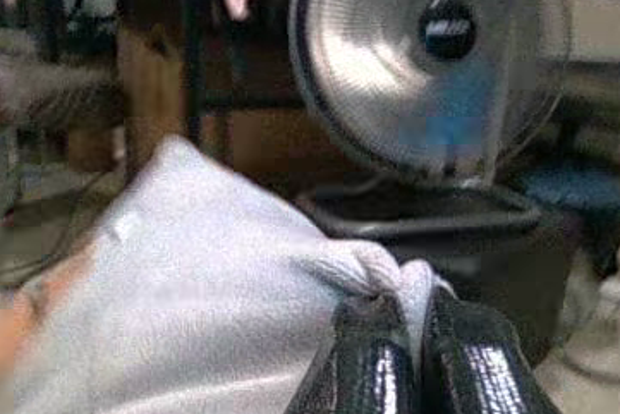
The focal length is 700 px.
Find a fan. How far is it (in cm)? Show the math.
Location: (430, 14)
Edges: (291, 23), (569, 39)
Apparent size = √((569 - 291)² + (39 - 23)²) = 278 px
Physical size ≈ 43.2 cm
Distance = focal length · physical size / apparent size = 700 · 43.2 / 278 = 108.8 cm
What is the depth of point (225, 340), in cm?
10.9
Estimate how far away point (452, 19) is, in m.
1.002
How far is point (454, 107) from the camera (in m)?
1.051
